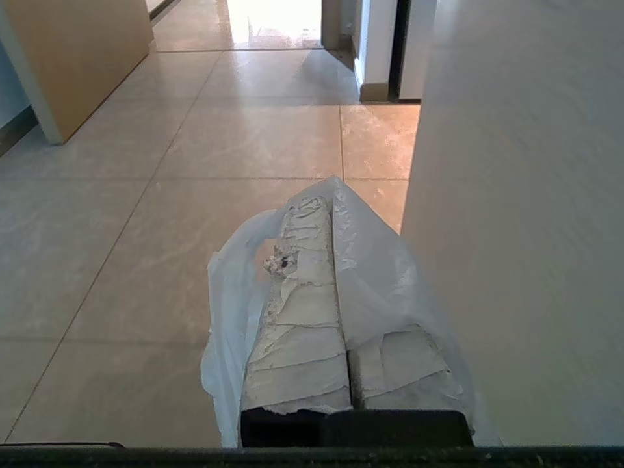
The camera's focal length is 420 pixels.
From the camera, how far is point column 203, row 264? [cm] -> Estimated at 103.2 cm.
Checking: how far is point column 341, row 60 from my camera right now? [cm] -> 209.3 cm or so.
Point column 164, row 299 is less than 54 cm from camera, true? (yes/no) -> No
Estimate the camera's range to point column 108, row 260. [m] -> About 1.044 m.
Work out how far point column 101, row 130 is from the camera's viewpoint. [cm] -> Depth: 157.0 cm.
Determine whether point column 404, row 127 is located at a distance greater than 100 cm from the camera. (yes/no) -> Yes
